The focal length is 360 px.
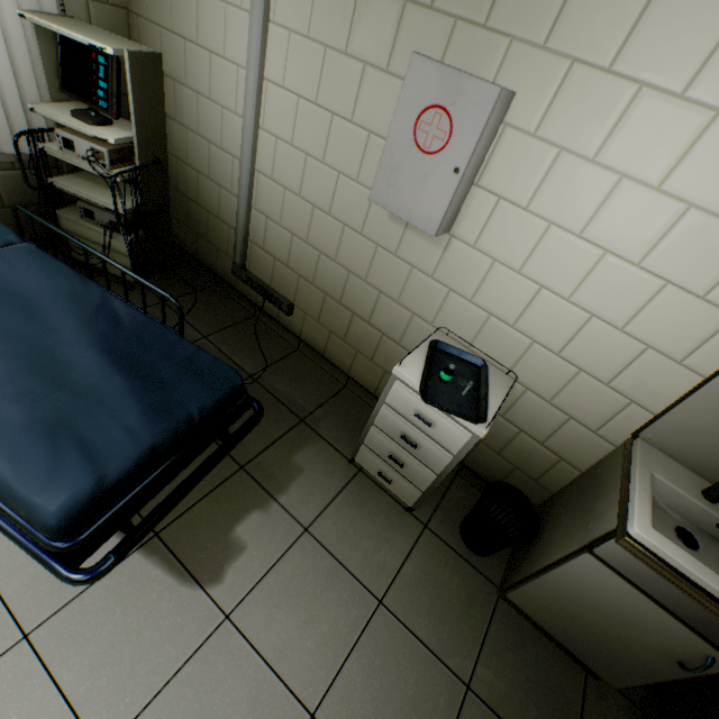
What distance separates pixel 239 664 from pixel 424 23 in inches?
108

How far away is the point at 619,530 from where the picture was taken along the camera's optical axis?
1.32 metres

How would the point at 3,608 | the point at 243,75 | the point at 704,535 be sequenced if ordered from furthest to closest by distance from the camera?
the point at 243,75 → the point at 704,535 → the point at 3,608

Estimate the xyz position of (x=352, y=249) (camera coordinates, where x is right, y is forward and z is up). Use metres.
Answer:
(-0.04, 2.20, 0.67)

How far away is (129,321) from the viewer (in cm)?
149

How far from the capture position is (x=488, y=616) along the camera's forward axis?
186 cm

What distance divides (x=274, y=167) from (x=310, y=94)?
488mm

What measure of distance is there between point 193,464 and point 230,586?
66 cm

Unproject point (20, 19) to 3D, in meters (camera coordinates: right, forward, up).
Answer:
(-1.90, 2.01, 1.90)

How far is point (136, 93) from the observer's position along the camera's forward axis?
6.85 feet

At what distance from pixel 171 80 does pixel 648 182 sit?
9.59 feet

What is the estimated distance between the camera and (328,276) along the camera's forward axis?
94.6 inches

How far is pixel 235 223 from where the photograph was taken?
2711 mm

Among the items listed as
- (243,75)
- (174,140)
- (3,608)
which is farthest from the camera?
(174,140)

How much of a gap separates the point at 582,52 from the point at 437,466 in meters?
1.76

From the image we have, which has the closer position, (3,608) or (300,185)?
(3,608)

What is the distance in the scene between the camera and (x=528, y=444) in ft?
6.77

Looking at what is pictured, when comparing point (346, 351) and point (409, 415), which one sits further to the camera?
point (346, 351)

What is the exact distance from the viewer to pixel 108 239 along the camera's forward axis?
254 centimetres

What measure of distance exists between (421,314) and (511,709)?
6.30 feet

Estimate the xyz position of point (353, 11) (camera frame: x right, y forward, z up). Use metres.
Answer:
(-0.03, 1.65, 1.59)

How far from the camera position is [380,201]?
68.9 inches

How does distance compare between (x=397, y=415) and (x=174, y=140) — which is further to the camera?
(x=174, y=140)
